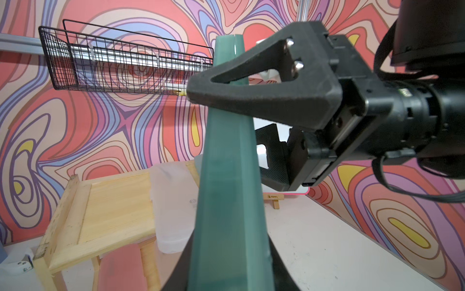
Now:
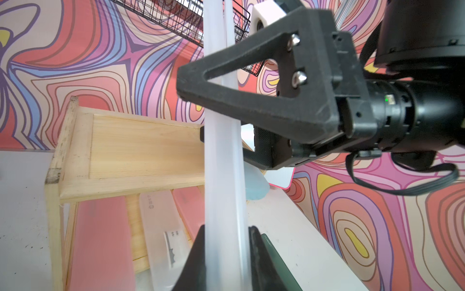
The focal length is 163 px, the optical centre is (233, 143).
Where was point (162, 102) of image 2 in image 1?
[162, 150]
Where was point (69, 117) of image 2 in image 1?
[66, 194]
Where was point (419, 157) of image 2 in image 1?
moved
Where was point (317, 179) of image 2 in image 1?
[339, 172]
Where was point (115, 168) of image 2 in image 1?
[103, 227]
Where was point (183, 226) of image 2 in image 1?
hidden
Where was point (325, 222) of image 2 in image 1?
[364, 217]
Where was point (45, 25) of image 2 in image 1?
[56, 125]
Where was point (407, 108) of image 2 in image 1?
moved
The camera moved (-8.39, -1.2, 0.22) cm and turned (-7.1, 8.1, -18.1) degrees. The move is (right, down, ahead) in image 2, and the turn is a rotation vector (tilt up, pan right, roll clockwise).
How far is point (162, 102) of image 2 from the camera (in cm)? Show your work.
In image 1: (162, 150)
Lens distortion: small
Corrected for the turn = (162, 150) rotated by (7.1, -8.1, 18.1) degrees = (137, 102)
Disparity in x = 137 - 162 = -25 px
Pixels from centre = 137 - 233 = -96 px
Depth = (focal length × move right - pixels from centre × move ahead) / disparity = (163 × (-8.39) - (-96) × 0.22) / (-25) = (-1367.57 - (-21.12)) / (-25) = -1346.45 / (-25) = 53.9 cm
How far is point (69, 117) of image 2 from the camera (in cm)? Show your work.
In image 1: (66, 194)
Lens distortion: small
Corrected for the turn = (66, 194) rotated by (7.1, -8.1, 18.1) degrees = (7, 113)
Disparity in x = 7 - 69 = -62 px
Pixels from centre = 7 - 233 = -226 px
Depth = (focal length × move right - pixels from centre × move ahead) / disparity = (163 × (-8.39) - (-226) × 0.22) / (-62) = (-1367.57 - (-49.72)) / (-62) = -1317.85 / (-62) = 21.3 cm
